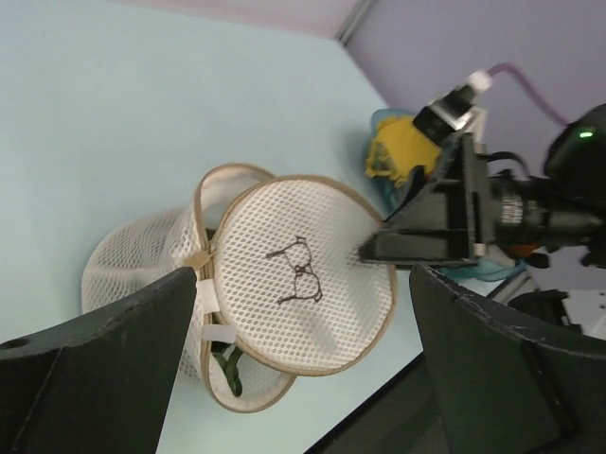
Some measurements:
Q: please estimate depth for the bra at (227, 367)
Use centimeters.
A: 27.6
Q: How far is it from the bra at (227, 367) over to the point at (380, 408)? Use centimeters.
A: 23.5
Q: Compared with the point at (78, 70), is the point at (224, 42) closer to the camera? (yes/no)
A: No.
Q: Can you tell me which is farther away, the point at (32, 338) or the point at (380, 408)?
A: point at (380, 408)
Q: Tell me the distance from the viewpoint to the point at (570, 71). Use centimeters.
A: 65.7
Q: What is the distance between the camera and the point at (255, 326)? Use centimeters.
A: 25.5
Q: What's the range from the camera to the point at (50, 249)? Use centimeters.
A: 33.3
